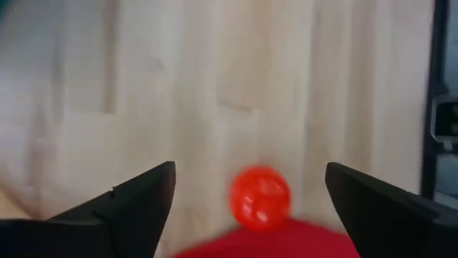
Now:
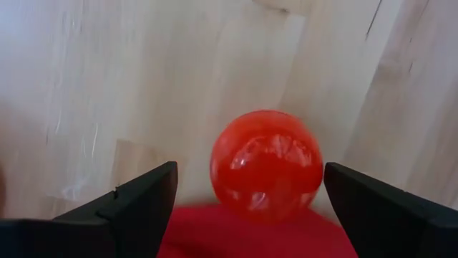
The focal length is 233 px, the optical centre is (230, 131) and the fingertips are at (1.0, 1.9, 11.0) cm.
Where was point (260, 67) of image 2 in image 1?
[241, 142]
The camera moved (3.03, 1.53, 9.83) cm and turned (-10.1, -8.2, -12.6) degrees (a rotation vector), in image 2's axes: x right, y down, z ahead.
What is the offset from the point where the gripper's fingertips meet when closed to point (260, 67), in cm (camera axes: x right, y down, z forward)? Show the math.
Same point in image 1: (241, 142)
Lens distortion: small
Without the rotation = (241, 142) rotated by (10.1, 8.2, 12.6) degrees = (277, 107)
Shift in y = 107 - 67 = 40 px
Pixels from centre = 107 - 131 = -24 px
Depth = (focal length * move down - pixels from centre * move ahead) / shift = (233 * 1.53 - (-24) * 9.83) / 40 = (356.49 - (-235.92)) / 40 = 592.41 / 40 = 14.8 cm
Right of the camera = (x - centre x) * depth / focal length = (260 - 230) * 14.8 / 233 = 1.9 cm
Down from the camera = (y - centre y) * depth / focal length = (67 - 131) * 14.8 / 233 = -4.1 cm
From the fingertips = (right, down, depth) - fingertips = (1.9, -4.1, 14.8) - (1.0, 1.9, 11.0) = (0.9, -6.0, 3.8) cm
Between the fingers? no
